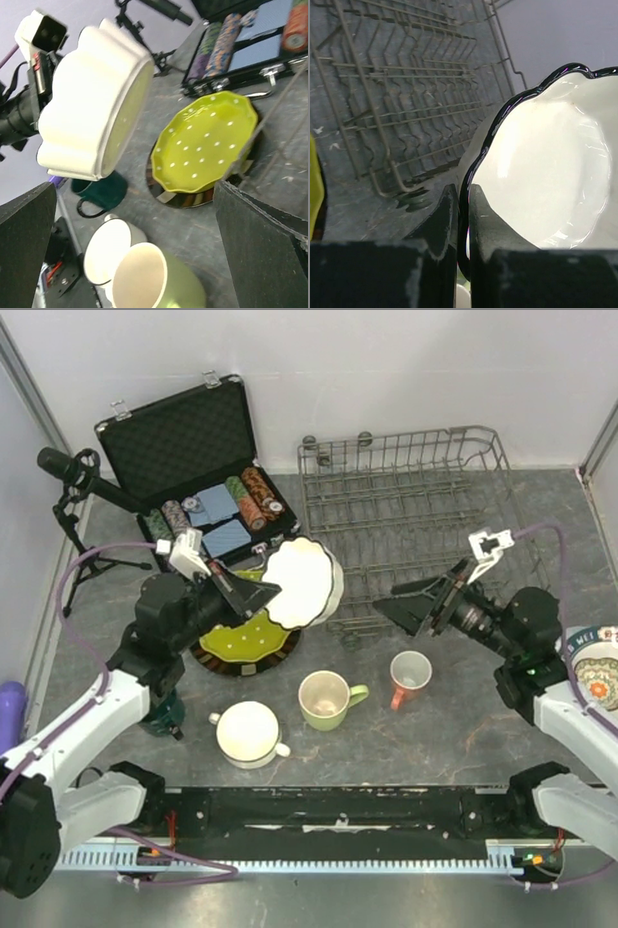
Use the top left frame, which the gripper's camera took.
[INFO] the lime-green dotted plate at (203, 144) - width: 0.192m
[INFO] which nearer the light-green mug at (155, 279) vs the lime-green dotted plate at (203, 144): the light-green mug
